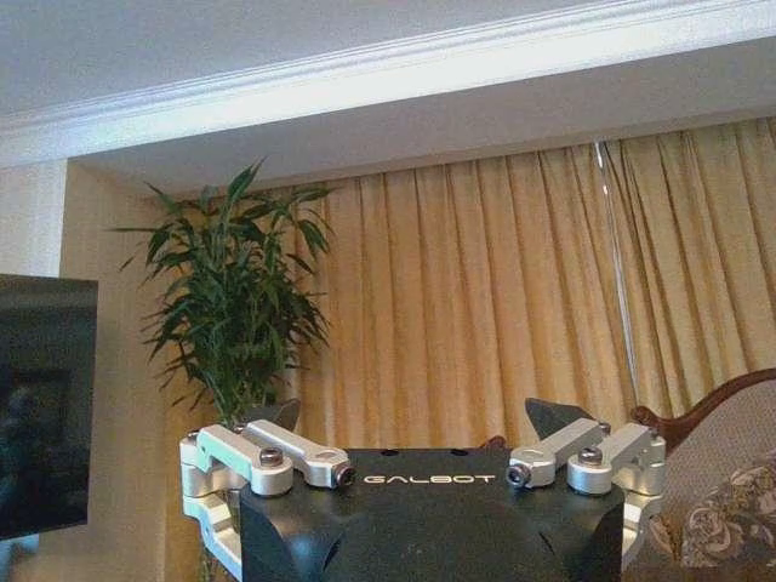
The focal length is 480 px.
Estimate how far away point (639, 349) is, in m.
2.330
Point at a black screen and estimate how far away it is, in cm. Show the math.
Pixel: (43, 401)
Edges: (49, 278), (49, 530)
Apparent span = 530 − 278 = 252 px
Real span ≈ 93.6 cm
Distance from the camera = focal length × real span ÷ apparent span = 480 × 93.6 ÷ 252 = 178.3 cm
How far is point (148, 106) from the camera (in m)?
2.145
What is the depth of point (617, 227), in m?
2.479
